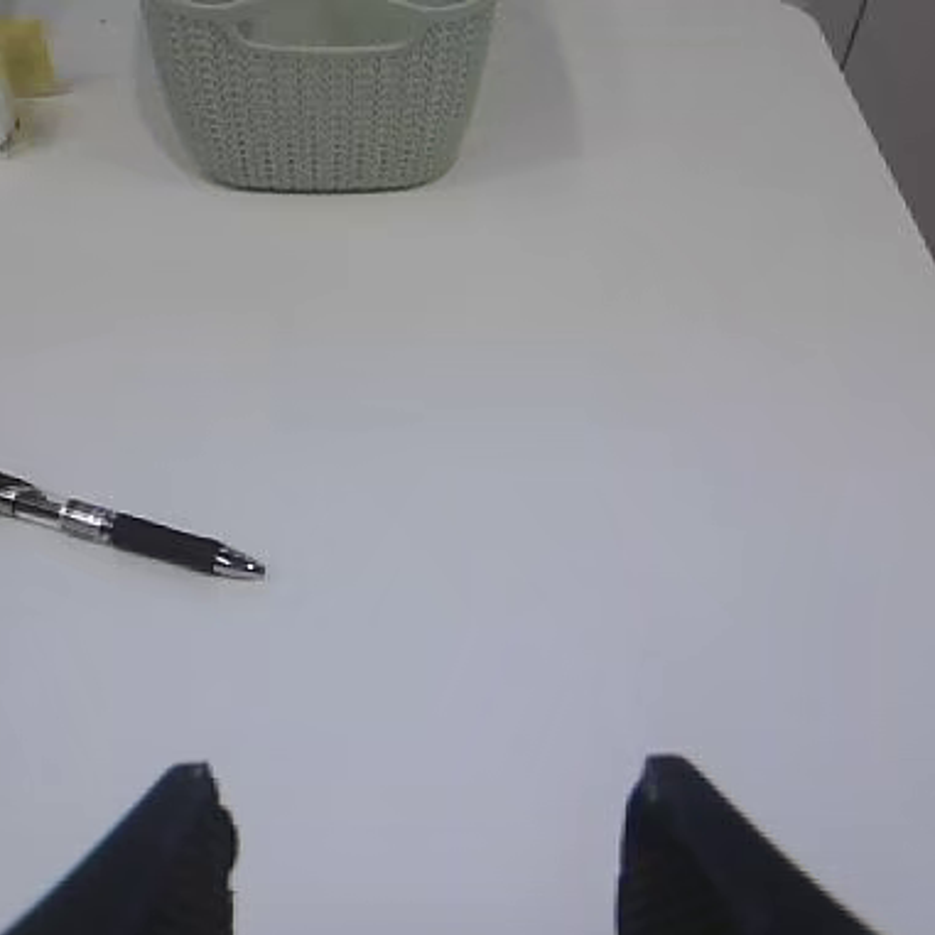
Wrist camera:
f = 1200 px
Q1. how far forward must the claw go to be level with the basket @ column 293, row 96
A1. For the fingertips to be even with the basket, the arm must advance 43.3 cm.

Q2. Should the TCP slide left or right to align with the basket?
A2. Compared with the jaws, the basket is off to the left.

